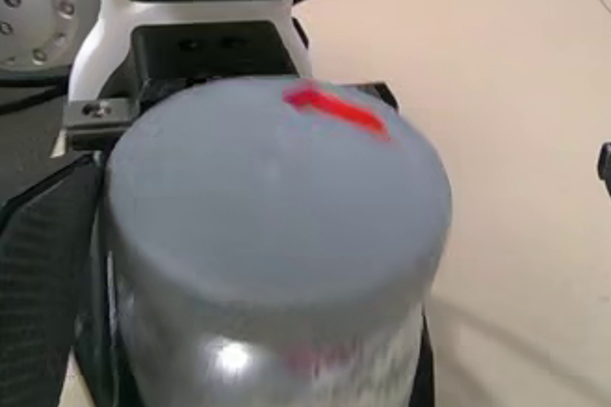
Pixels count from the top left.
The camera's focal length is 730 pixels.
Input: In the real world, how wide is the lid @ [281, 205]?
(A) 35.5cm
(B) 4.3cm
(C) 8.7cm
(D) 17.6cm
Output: (B)
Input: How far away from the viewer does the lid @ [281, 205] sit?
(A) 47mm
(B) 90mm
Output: (B)
